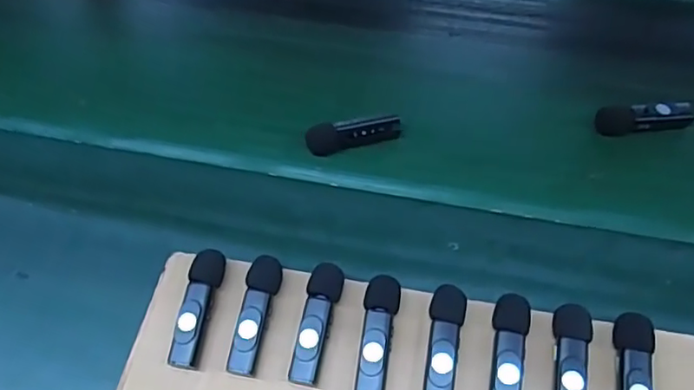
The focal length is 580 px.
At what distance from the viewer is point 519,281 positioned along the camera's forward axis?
1.086ft

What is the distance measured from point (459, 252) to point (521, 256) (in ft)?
0.12

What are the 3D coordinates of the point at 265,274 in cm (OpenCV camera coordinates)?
(-4.6, 4.5, 32.8)

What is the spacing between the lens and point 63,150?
0.41m

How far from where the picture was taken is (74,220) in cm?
37.0

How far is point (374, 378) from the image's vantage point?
29.8 centimetres

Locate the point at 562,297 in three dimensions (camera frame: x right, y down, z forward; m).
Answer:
(0.119, 0.057, 0.320)

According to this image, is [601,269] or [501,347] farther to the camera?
[601,269]

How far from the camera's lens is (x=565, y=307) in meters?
0.31

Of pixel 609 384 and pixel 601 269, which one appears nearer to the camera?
pixel 609 384

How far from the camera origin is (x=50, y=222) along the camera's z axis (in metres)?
0.37

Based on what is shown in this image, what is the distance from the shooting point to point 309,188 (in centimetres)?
38.4

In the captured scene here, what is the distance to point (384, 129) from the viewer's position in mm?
396

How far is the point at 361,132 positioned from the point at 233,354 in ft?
0.55

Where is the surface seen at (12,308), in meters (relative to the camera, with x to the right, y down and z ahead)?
(-0.196, 0.066, 0.340)

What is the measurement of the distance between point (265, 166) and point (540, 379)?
21.8 centimetres

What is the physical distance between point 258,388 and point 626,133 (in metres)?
0.29

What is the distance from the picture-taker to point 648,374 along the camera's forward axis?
0.961 feet

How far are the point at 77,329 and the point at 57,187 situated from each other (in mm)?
104

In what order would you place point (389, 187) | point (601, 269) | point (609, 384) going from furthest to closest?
point (389, 187), point (601, 269), point (609, 384)

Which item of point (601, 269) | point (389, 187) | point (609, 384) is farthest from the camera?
point (389, 187)

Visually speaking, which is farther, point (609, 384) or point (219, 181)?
point (219, 181)

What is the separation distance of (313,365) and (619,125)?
0.854ft
